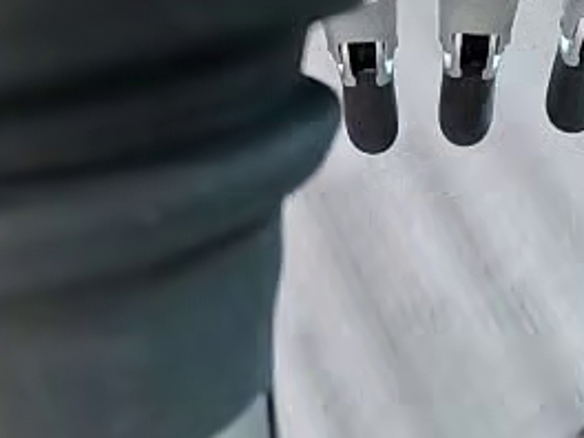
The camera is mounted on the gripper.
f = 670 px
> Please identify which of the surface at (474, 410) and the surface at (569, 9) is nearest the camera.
The surface at (569, 9)
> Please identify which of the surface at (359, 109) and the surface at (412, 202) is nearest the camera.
The surface at (359, 109)
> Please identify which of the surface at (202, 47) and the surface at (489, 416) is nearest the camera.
The surface at (202, 47)
